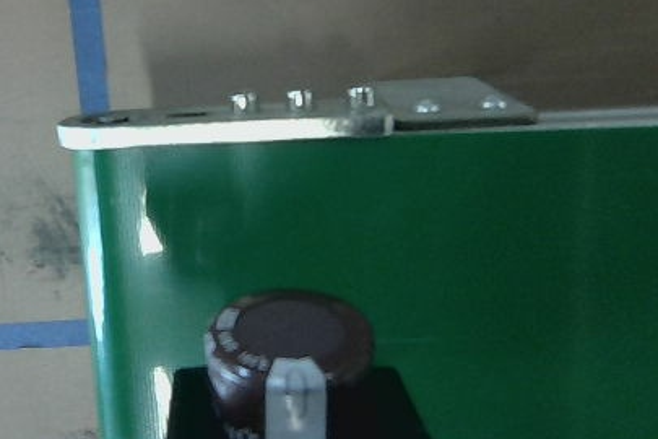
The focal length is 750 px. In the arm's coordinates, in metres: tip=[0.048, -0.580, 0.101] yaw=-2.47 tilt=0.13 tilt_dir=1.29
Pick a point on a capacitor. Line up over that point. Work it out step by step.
Capacitor: at (286, 358)
Going straight down, the gripper lands at: (283, 415)
Gap right in the picture ≈ 0.001 m
Gap up in the picture ≈ 0.022 m
Picture right, in the arm's axes = (cos(yaw), sin(yaw)) = (cos(-2.47), sin(-2.47)) = (-0.783, -0.622)
Picture up, in the arm's axes = (-sin(yaw), cos(yaw)) = (0.622, -0.783)
Move = gap right × picture right + gap up × picture up = 0.001 × (-0.783, -0.622) + 0.022 × (0.622, -0.783) = (0.013, -0.018) m
New position = tip + move = (0.048, -0.580) + (0.013, -0.018) = (0.061, -0.598) m
Distance to move = √(0.013² + (-0.018)²) = 0.022 m
Already lined up (within 0.02 m)? 0.022 ≥ 0.02, so no
